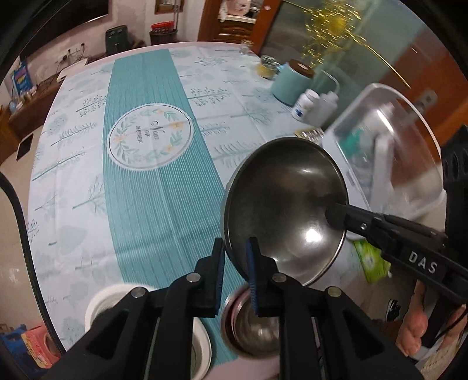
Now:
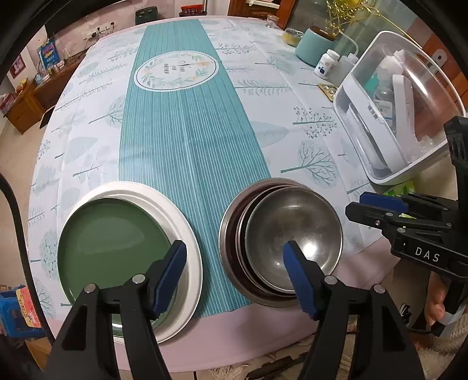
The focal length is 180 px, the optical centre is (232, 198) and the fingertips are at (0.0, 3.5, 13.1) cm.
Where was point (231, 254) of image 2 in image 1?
[227, 329]
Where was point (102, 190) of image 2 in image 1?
[112, 292]
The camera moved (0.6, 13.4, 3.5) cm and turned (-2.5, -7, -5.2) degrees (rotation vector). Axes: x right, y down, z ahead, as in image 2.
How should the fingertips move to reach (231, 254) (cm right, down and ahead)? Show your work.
Same point in image 1: (227, 329)
Lens distortion: too large to triangulate
Depth: about 17.4 cm
Right of the camera: about -0.2 cm
Down from the camera: about 5.6 cm
Offset = (right, down, depth) - fingertips = (-0.2, 5.6, 17.4) - (0.0, 3.5, 13.1) = (-0.2, 2.1, 4.3) cm
If I closed now, would that point be between the fingertips? no
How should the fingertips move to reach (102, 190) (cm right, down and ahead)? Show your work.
Same point in image 1: (112, 292)
Lens distortion: too large to triangulate
Depth: about 20.5 cm
Right of the camera: about -18.4 cm
Down from the camera: about -1.1 cm
Offset = (right, down, depth) - fingertips = (-18.4, -1.1, 20.5) - (0.0, 3.5, 13.1) = (-18.4, -4.6, 7.4) cm
If I closed now, would that point be between the fingertips? no
